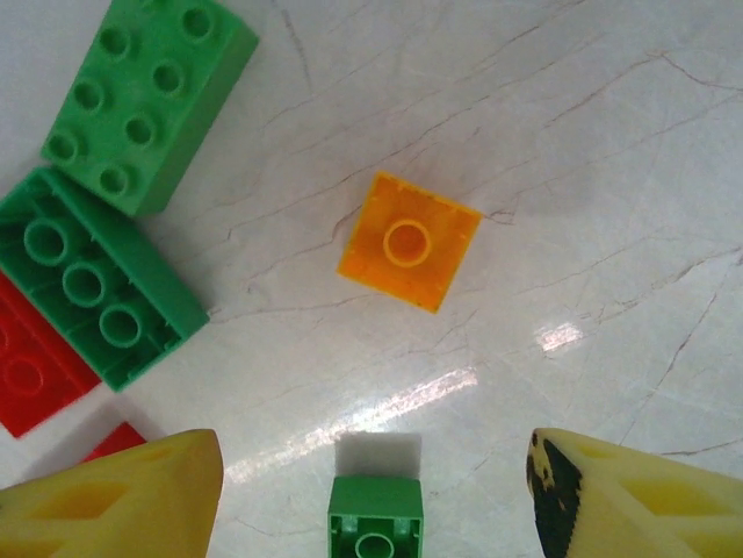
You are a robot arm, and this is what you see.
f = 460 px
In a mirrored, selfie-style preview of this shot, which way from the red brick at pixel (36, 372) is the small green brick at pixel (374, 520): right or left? left
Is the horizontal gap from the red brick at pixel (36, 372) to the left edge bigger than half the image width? no
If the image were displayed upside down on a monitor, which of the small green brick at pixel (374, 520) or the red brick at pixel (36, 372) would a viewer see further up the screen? the small green brick
